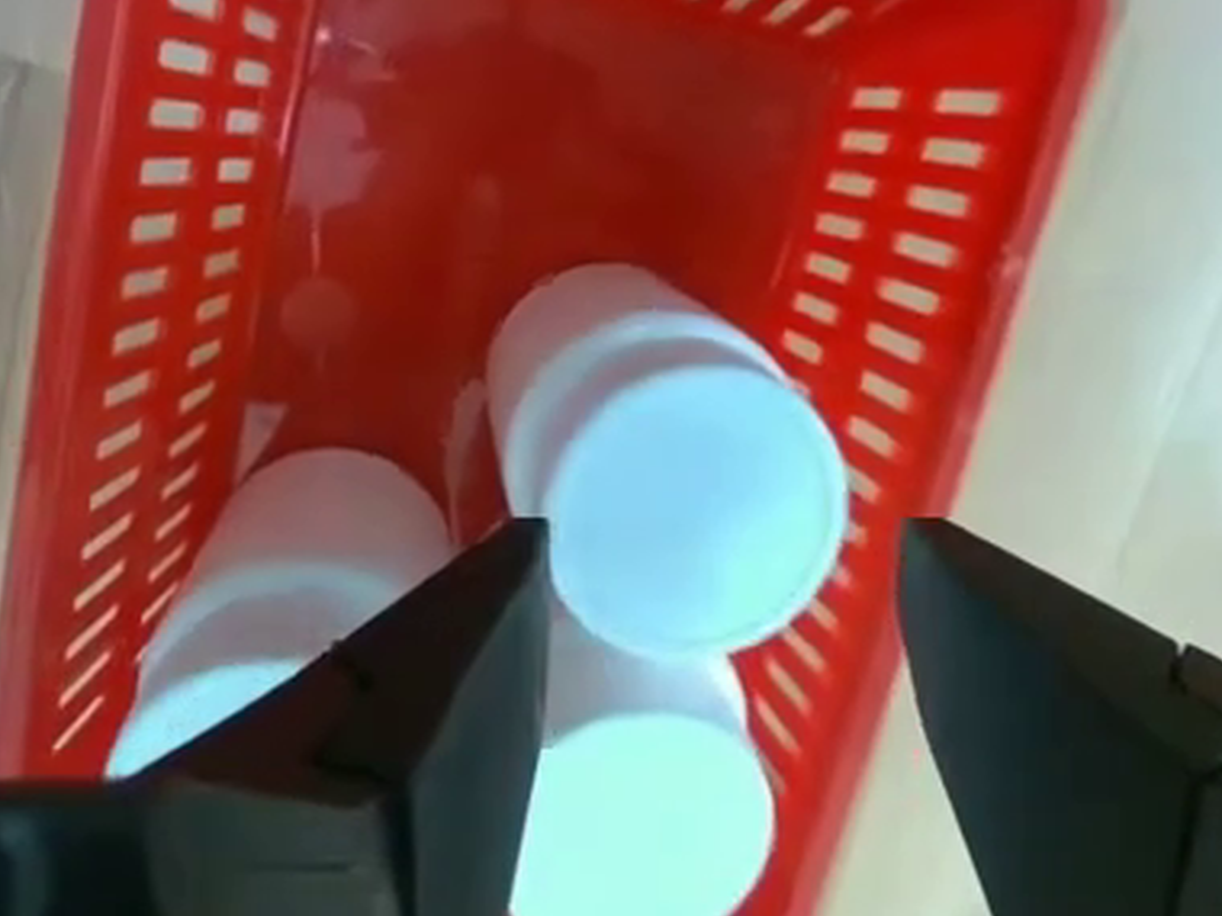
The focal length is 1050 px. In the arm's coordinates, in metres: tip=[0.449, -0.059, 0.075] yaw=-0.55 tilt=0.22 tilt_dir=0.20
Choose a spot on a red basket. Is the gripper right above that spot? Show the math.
Red basket: at (487, 53)
Going straight down, the gripper lands at: (736, 549)
Offset right in the image ≈ -0.025 m
Offset up in the image ≈ 0.060 m
Image right, in the arm's axes = (cos(yaw), sin(yaw)) = (cos(-0.55), sin(-0.55)) = (0.853, -0.523)
Image up, in the arm's axes = (-sin(yaw), cos(yaw)) = (0.523, 0.853)
Move = offset right × image right + offset up × image up = -0.025 × (0.853, -0.523) + 0.060 × (0.523, 0.853) = (0.010, 0.064) m
New position = tip + move = (0.449, -0.059) + (0.010, 0.064) = (0.459, 0.005) m
Distance to move = √(0.010² + 0.064²) = 0.065 m
Lined up (within 0.02 m)? 0.065 ≥ 0.02, so no
